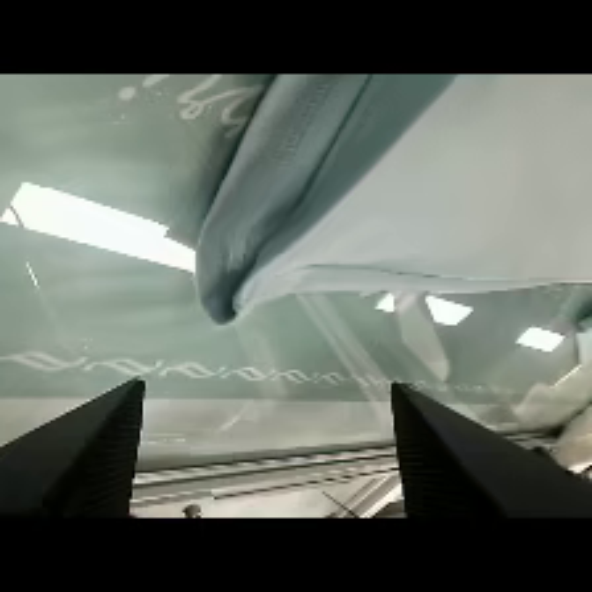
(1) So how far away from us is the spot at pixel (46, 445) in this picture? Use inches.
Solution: 3.3
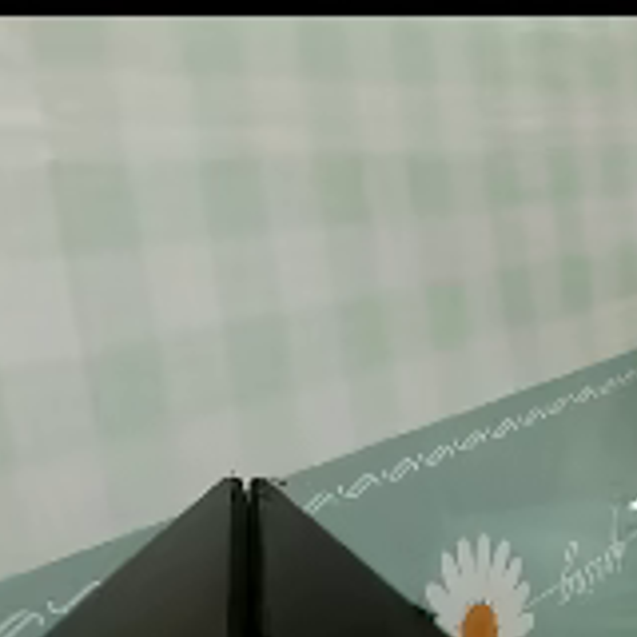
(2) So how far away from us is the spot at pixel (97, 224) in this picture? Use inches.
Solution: 15.7
